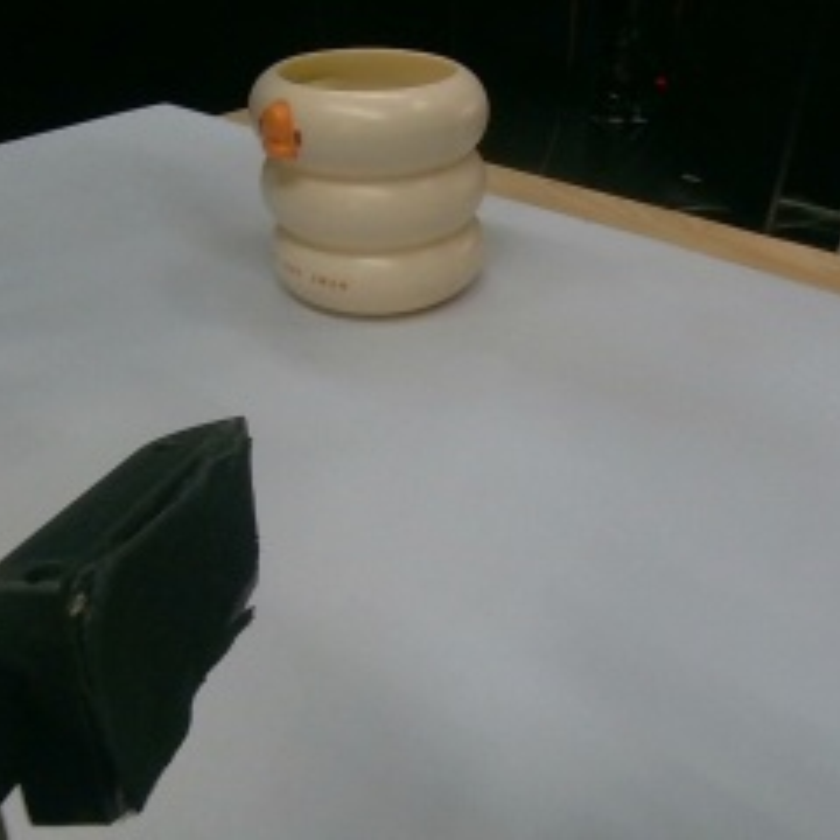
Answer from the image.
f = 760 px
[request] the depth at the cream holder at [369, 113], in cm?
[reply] 29.6 centimetres
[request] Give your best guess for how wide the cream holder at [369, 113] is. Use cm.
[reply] 9.6 centimetres
